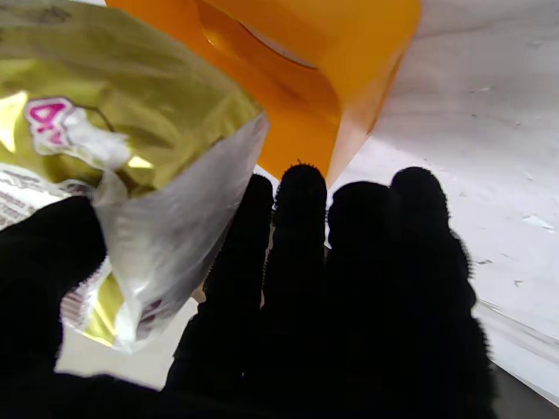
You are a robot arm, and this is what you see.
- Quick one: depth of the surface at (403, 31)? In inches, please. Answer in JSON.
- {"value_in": 5.2}
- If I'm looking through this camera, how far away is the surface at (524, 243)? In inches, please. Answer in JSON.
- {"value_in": 7.7}
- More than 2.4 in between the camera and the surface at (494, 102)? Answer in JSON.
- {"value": true}
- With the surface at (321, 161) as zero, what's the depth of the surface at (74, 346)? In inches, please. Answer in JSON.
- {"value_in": 8.9}
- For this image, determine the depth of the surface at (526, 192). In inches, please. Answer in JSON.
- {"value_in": 6.6}
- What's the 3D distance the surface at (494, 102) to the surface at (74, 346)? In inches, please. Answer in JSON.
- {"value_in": 21.8}
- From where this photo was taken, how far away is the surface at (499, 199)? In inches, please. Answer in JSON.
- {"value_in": 7.2}
